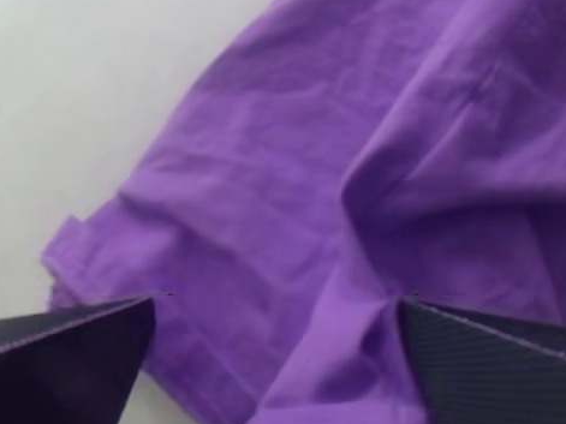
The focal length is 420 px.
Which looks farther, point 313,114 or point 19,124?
point 19,124

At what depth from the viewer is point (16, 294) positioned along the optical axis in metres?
0.162

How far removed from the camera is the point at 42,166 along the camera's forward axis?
0.568 feet

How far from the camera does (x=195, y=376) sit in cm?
11.7

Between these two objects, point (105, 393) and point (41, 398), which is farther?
point (105, 393)

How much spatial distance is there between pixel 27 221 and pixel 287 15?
0.151 metres

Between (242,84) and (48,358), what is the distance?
12.4cm

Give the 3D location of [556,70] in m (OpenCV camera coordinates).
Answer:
(0.107, -0.054, 0.128)

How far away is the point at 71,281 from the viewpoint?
0.393 ft

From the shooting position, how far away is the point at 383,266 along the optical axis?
0.123 metres

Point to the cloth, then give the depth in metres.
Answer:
(446, 149), 0.113 metres

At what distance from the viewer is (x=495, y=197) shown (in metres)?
0.119

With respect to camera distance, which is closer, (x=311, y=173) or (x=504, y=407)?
(x=504, y=407)

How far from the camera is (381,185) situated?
11.9 cm

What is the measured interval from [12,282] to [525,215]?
215mm

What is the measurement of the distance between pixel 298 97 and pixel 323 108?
0.011 m

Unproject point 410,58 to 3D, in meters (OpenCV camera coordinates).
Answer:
(0.053, -0.063, 0.157)

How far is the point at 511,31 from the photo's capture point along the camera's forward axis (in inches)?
4.62
